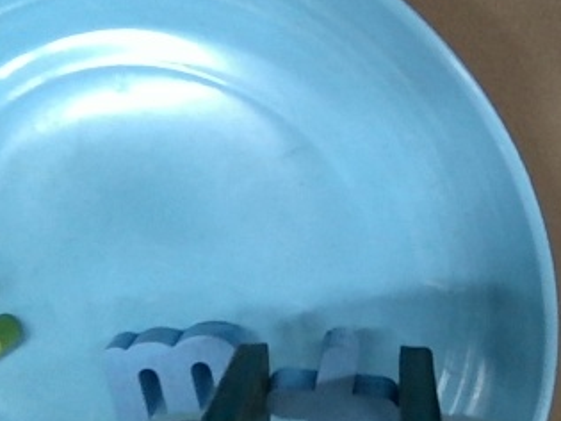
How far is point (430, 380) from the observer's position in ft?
0.47

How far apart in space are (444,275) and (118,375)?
8.7 cm

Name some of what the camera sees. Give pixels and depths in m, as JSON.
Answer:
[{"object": "blue plate", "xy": [155, 72], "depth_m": 0.169}]

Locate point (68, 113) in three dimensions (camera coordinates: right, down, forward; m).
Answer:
(-0.052, -0.024, 0.177)

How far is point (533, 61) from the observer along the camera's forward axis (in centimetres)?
15.6

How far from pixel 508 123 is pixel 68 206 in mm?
112

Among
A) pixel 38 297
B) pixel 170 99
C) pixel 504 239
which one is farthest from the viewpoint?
pixel 38 297

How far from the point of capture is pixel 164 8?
0.529ft

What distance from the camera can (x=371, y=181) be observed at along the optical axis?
166 millimetres

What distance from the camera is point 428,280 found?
0.17m

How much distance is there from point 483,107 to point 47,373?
0.451 ft

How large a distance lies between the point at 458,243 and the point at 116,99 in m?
0.09

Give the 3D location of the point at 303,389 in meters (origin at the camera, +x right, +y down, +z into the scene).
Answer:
(0.006, 0.039, 0.155)

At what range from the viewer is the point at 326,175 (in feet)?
0.55

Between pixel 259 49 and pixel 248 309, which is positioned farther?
pixel 248 309

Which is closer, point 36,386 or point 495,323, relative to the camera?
point 495,323

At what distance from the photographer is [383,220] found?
168 mm

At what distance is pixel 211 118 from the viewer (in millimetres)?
170
